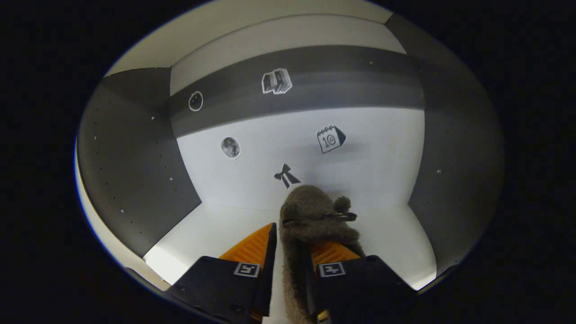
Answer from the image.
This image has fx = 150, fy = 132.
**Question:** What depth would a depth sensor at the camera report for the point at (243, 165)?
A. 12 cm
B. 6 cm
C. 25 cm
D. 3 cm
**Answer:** C

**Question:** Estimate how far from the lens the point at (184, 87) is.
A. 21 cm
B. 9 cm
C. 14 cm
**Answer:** A

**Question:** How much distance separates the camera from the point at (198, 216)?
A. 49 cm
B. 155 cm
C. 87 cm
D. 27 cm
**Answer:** D

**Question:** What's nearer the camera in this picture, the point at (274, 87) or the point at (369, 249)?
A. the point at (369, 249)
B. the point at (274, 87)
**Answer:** A

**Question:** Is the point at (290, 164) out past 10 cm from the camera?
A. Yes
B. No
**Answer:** A

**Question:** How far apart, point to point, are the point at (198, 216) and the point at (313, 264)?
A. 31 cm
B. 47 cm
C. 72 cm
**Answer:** A

